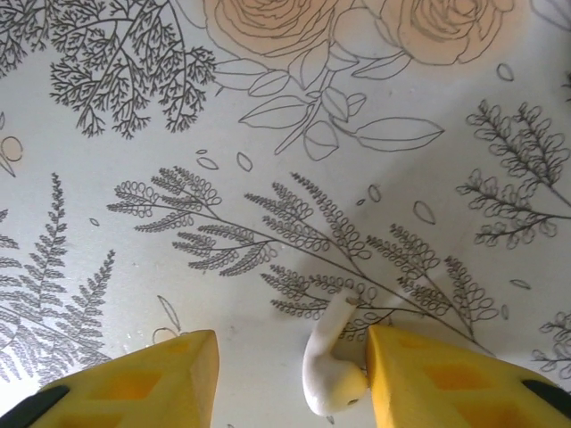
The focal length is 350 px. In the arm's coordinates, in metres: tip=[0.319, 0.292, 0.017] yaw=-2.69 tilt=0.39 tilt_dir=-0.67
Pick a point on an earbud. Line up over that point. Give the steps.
Earbud: at (334, 382)
Where the gripper would land: (294, 340)
Error right in the picture ≈ 0.011 m
Error up in the picture ≈ -0.011 m
Picture right, in the arm's axes = (cos(yaw), sin(yaw)) = (cos(-2.69), sin(-2.69)) = (-0.900, -0.436)
Picture up, in the arm's axes = (-sin(yaw), cos(yaw)) = (0.436, -0.900)
Move = error right × picture right + error up × picture up = 0.011 × (-0.900, -0.436) + (-0.011) × (0.436, -0.900) = (-0.015, 0.005) m
Goal = tip + move = (0.319, 0.292) + (-0.015, 0.005) = (0.304, 0.297) m
Distance to move = √((-0.015)² + 0.005²) = 0.016 m
Lined up before moving (within 0.02 m)? 0.016 < 0.02, so yes
